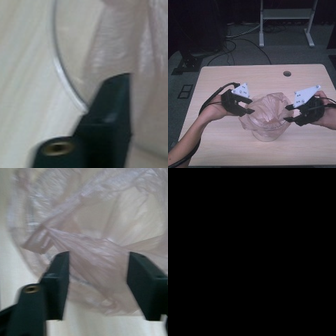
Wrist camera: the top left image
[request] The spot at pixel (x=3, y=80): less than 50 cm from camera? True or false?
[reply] True.
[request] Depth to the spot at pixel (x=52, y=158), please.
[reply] Looks like 6.9 cm.
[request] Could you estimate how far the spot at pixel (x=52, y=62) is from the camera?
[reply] I'd say 33.6 cm.
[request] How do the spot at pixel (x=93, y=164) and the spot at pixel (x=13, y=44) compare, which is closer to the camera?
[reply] Looks like the spot at pixel (x=93, y=164).
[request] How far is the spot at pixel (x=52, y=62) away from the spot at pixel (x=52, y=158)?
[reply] 27.0 cm
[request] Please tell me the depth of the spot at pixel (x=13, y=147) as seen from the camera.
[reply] The spot at pixel (x=13, y=147) sits about 31.3 cm away.
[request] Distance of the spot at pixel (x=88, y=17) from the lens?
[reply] I'd say 34.3 cm.
